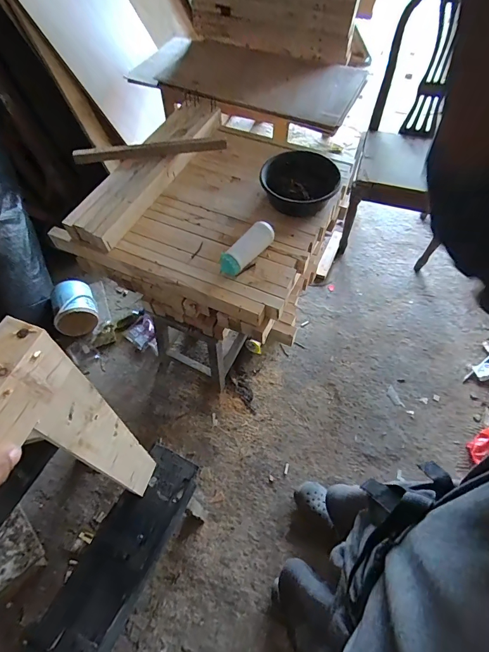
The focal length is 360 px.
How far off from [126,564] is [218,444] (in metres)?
0.876

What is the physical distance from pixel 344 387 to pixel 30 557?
51.87 inches

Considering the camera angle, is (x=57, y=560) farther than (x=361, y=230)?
No

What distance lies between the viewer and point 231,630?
1183 mm

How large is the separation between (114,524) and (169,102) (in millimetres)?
1675

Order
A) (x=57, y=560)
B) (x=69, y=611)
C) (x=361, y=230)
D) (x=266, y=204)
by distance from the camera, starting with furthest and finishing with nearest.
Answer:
(x=361, y=230) > (x=57, y=560) > (x=266, y=204) > (x=69, y=611)

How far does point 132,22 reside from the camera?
219.8 centimetres

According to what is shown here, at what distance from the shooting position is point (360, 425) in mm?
1513

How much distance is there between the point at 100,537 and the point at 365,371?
1307 millimetres

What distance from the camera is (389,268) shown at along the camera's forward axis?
1958mm

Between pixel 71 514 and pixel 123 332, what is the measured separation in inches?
31.60

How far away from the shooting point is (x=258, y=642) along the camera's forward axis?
3.816 feet

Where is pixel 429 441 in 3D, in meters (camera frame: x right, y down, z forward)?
(0.766, 0.478, 1.493)

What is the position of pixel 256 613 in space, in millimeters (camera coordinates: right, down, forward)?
(41, 948, 1189)

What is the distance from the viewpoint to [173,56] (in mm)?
1807

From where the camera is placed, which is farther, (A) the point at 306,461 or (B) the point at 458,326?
(B) the point at 458,326

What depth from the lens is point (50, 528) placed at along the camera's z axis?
4.343ft

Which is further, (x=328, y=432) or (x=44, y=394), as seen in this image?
(x=328, y=432)

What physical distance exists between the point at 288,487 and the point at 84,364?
1074mm

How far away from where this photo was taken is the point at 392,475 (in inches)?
55.08

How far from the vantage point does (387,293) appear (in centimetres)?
186.1

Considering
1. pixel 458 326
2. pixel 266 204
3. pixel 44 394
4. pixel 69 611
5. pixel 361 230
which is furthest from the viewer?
pixel 361 230

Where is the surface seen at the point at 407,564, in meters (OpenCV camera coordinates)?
(0.142, 0.209, 0.315)
